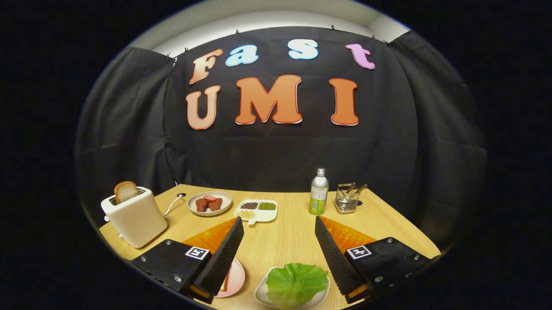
Who is nearer to the camera, the spot at [267, 61] or the spot at [187, 123]?
the spot at [267, 61]
Which is the closer of the two, the spot at [204, 111] or the spot at [387, 185]?
the spot at [387, 185]
Is the camera more than 10 inches away from the spot at [361, 122]?
yes
Report the depth value at the spot at [316, 149].
about 28.1 inches
What's the distance to the spot at [231, 77] from the camera position?
about 29.4 inches
how far is it the spot at [231, 77] to the spot at [187, 123]
about 18.5 inches
